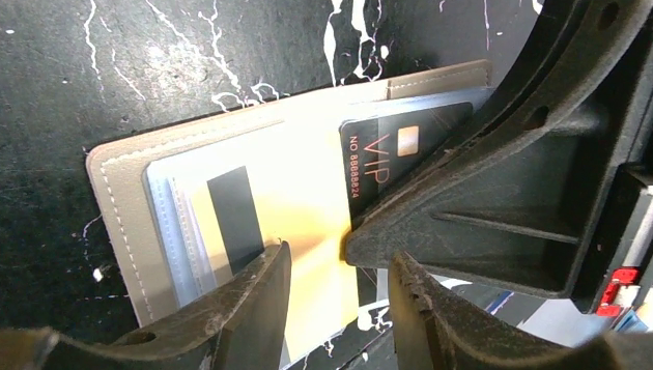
Would you say the surface at (254, 269) sits under 50 mm away from the camera? Answer yes or no.

no

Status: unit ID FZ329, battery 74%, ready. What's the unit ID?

FZ329

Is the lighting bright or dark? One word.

Bright

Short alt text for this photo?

Gripper over cards in a beige holder

How far into the scene is the black vip card at (397, 151), counting from the camera?

~176 mm

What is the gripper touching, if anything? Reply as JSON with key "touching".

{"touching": "cards in a beige holder"}

